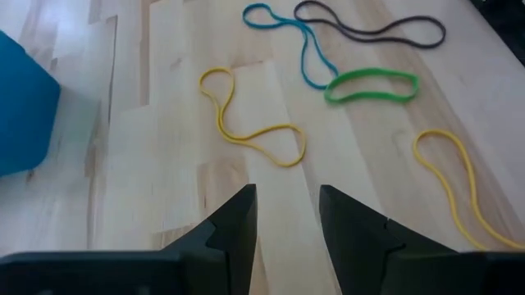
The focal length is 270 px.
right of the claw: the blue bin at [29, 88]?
No.
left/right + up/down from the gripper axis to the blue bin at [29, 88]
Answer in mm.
left 241; up 24
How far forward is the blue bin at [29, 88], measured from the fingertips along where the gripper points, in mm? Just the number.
165
